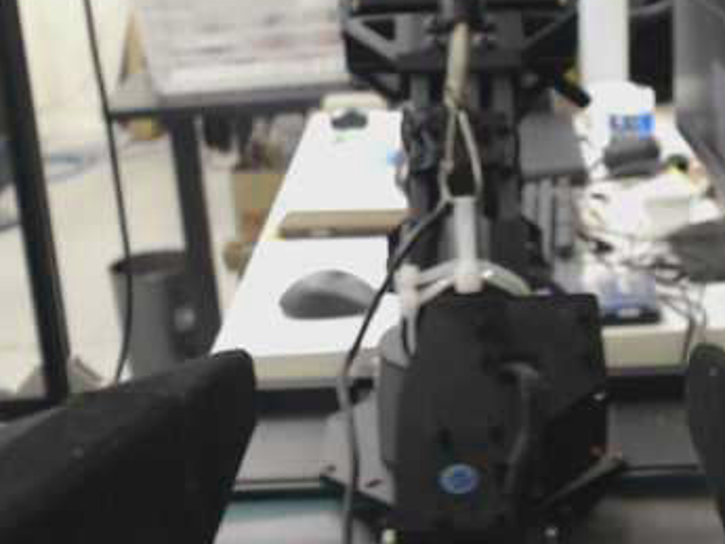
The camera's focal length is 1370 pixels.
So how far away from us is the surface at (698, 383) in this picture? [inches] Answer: 5.9 in.
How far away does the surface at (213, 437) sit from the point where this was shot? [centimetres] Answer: 14.2 cm.
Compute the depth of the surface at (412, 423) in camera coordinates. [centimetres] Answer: 50.1 cm.
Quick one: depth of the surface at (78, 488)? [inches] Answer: 4.2 in.
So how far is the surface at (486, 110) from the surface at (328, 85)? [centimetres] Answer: 153.6 cm.
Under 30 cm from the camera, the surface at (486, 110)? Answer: Nope.
